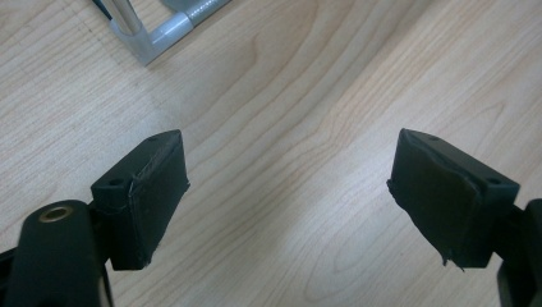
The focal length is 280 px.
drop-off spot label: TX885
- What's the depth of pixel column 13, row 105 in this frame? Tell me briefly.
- Its depth is about 14.4 cm.
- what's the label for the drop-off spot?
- the drop-off spot is labelled TX885.
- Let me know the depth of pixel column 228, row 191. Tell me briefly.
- Maybe 14.9 cm.
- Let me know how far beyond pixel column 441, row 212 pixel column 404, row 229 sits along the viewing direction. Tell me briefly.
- Pixel column 404, row 229 is farther by 7.9 cm.
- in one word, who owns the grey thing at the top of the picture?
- unknown
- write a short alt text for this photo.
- a robot gripper with dark jaws hovers over a pale wood-grain surface, with a grey object at the top edge.
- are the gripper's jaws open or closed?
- open, with nothing between them
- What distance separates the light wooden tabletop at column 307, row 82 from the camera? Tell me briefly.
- That's 16.5 cm.
